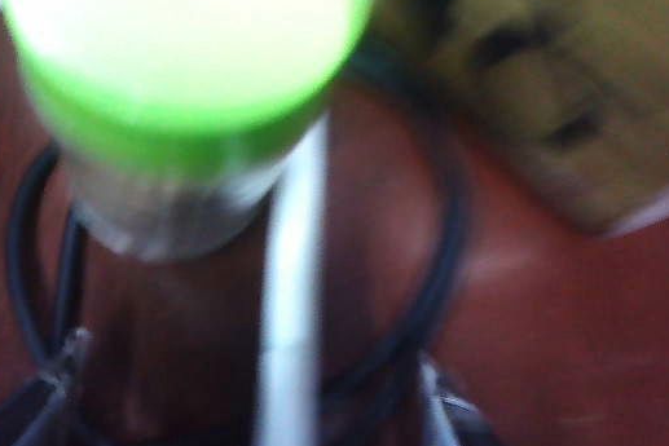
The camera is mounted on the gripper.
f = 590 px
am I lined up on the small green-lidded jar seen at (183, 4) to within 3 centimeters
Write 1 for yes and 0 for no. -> 0
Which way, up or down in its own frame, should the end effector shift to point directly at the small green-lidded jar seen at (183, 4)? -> up
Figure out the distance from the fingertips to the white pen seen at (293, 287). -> 3.6 centimeters
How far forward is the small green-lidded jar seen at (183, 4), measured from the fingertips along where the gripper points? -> 1.2 centimeters
